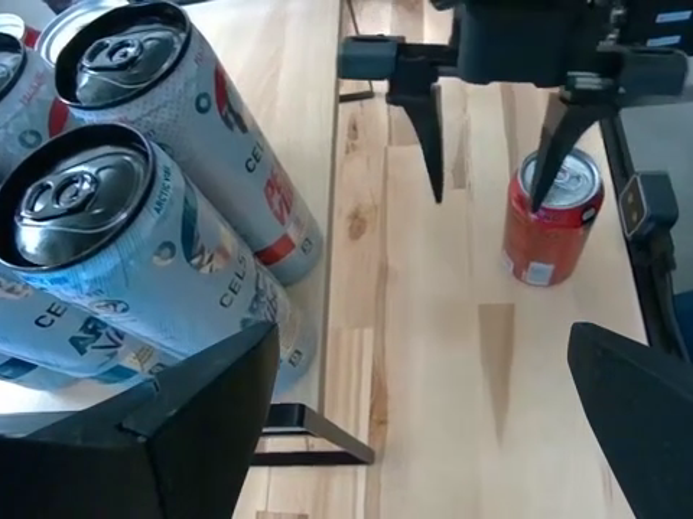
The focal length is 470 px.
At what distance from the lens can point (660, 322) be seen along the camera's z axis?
0.360m

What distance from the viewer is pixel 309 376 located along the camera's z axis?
0.857 feet

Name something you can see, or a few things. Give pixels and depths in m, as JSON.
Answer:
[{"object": "red can", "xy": [552, 219], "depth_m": 0.313}]

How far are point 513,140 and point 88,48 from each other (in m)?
0.404

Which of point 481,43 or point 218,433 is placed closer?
point 218,433

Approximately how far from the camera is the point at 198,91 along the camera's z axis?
6.98 inches

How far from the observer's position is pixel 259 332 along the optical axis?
0.325 feet

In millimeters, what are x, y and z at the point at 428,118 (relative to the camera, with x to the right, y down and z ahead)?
(47, -81, 267)

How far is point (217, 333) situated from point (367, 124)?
404 millimetres

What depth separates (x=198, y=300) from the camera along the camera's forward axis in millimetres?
169

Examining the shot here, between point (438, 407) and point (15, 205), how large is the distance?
0.318 metres

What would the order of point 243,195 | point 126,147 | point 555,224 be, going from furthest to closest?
point 555,224, point 243,195, point 126,147

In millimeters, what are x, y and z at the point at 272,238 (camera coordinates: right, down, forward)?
(-39, -11, 254)

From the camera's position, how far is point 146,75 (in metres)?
0.171

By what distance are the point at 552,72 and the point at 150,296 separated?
18.8cm

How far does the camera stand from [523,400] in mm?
362

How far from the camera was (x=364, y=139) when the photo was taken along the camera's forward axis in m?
0.531
